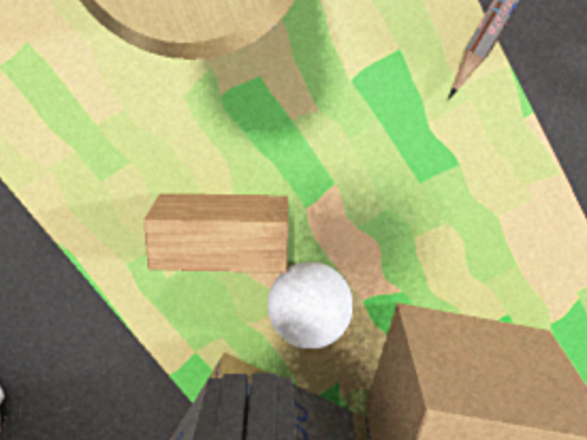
Q: I'd like the distance from the camera to the ball seen at (310, 304). Measure in centimeters. Use a full sentence.
A: The camera sees the ball seen at (310, 304) at a depth of 25.5cm.
Q: Could you check which is nearer to the camera, the box seen at (487, 430) or pixel (20, 362)? Use a full sentence.
A: Between the box seen at (487, 430) and pixel (20, 362), the lens is nearest to the box seen at (487, 430).
Q: What's the depth to the block seen at (218, 233), in centimeters? Tell me briefly.
A: The block seen at (218, 233) is at a depth of 24.6cm.
